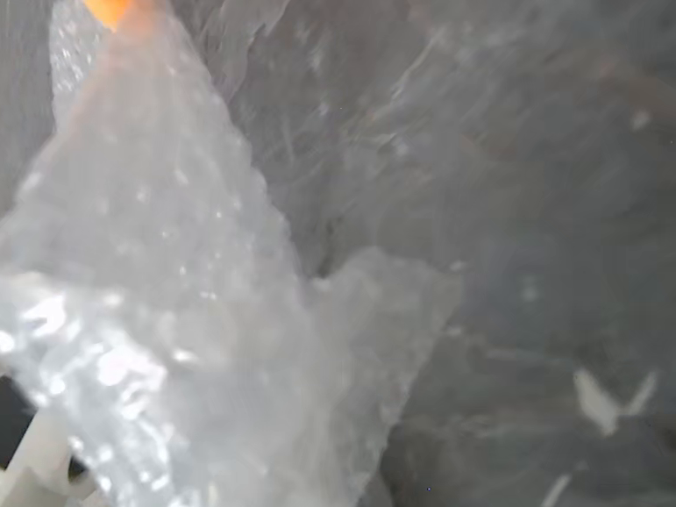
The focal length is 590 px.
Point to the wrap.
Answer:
[168, 308]

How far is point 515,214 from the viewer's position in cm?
10.6

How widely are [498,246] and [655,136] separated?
28 millimetres

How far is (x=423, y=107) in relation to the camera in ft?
0.395

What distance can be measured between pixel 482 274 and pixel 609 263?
0.072ft

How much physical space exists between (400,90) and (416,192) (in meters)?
0.019

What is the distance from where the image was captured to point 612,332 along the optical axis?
0.311 ft

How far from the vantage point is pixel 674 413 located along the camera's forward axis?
0.089 meters

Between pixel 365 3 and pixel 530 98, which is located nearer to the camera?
pixel 530 98

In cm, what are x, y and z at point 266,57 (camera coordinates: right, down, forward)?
(-2.0, -4.7, 16.0)

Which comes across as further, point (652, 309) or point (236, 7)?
point (236, 7)

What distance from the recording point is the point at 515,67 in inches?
4.15

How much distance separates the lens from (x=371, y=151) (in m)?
0.132

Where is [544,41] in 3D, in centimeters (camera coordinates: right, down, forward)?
(3.0, -3.0, 10.2)

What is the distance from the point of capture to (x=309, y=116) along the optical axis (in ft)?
0.483

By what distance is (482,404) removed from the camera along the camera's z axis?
0.113 m

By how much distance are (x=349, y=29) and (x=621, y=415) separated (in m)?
0.088
